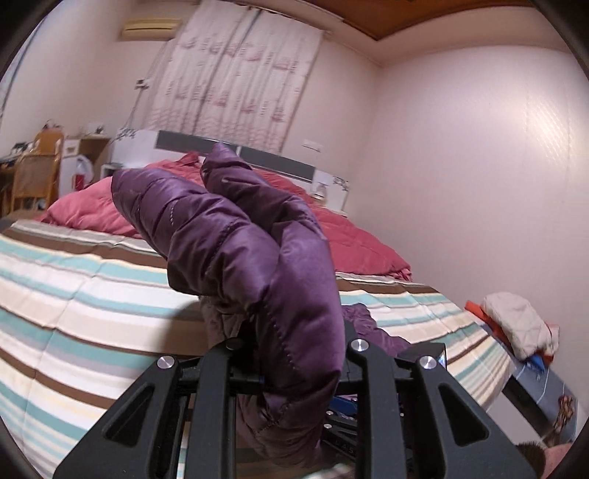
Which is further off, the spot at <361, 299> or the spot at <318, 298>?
the spot at <361, 299>
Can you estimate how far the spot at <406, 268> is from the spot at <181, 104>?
roughly 2467mm
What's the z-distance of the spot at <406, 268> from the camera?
roughly 988mm
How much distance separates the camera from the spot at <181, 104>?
roughly 1792mm
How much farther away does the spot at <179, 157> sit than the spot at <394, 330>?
roughly 1541mm
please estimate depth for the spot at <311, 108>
roughly 2269mm
